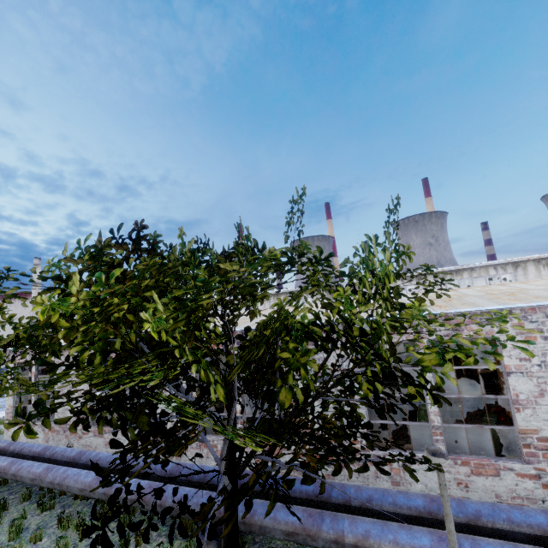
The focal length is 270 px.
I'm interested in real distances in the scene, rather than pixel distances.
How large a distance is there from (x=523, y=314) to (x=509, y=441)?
18.7 ft

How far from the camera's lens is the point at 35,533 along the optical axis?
7516 mm

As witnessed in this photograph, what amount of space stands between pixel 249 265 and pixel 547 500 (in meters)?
9.89

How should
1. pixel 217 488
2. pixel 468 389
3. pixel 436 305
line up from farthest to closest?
1. pixel 468 389
2. pixel 436 305
3. pixel 217 488

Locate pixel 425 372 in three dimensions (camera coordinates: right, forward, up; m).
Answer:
(1.67, 3.02, -1.09)

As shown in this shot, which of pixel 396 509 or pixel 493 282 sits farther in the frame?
pixel 493 282

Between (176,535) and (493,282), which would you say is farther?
(493,282)

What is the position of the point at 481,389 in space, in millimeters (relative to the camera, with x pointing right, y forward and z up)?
(10905, 14391, -6049)

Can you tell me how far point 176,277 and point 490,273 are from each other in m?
31.2

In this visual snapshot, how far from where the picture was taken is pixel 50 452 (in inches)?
405

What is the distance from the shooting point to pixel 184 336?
9.48 ft

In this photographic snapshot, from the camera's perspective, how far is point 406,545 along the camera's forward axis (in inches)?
192

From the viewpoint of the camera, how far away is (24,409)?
52.4 ft

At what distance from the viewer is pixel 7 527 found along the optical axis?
27.0ft

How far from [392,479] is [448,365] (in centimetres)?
791

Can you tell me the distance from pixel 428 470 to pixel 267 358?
13.4 ft

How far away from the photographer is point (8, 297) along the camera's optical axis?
11.2 feet

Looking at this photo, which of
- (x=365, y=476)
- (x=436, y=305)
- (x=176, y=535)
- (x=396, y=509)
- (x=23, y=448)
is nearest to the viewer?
(x=396, y=509)

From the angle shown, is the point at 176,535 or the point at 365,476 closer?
the point at 176,535

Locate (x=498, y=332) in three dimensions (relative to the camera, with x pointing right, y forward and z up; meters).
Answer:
(2.13, 2.59, -0.55)

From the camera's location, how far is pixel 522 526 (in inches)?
200

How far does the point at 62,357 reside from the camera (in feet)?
45.8

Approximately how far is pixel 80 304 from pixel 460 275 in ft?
102
